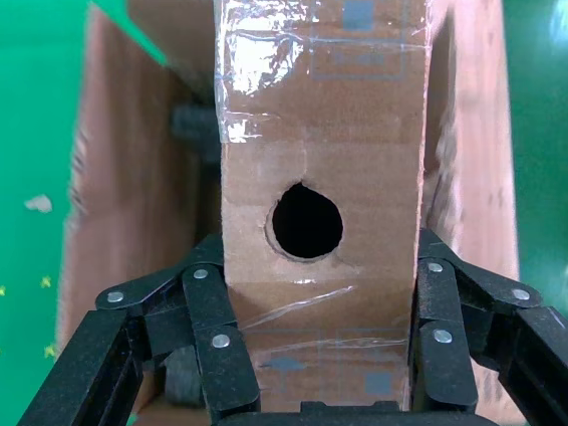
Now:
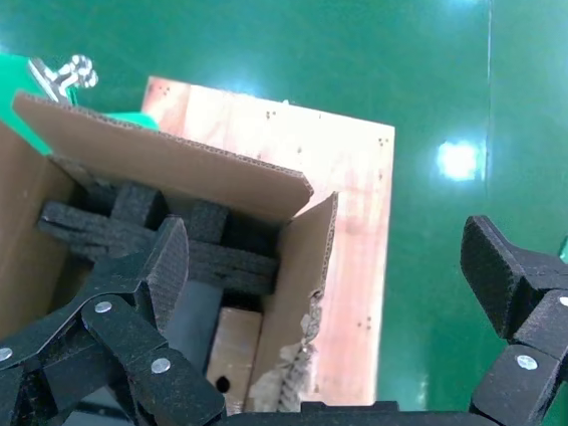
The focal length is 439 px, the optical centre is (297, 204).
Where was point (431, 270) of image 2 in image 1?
[563, 133]
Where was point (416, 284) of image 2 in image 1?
[549, 150]
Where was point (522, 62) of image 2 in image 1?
out of view
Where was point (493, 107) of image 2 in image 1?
out of view
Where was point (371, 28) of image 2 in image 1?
out of view
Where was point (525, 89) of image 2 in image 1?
out of view
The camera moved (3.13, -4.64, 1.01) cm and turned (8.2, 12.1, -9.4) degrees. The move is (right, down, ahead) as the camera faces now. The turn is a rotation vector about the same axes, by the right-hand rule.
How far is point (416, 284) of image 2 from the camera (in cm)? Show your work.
Same point in image 1: (549, 150)
Lens distortion: small
Corrected for the turn = (549, 150) rotated by (-8.2, -12.1, 9.4) degrees = (438, 246)
Shift in y = 246 - 284 = -38 px
Pixels from centre = 246 - 204 = 42 px
Depth = (focal length * move down - pixels from centre * move ahead) / shift = (439 * (-4.64) - 42 * 1.01) / (-38) = (-2036.96 - 42.42) / (-38) = -2079.38 / (-38) = 54.7 cm
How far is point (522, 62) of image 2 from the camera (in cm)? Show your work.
Same point in image 1: out of view, so can't triangulate
Depth ~ 60.9 cm
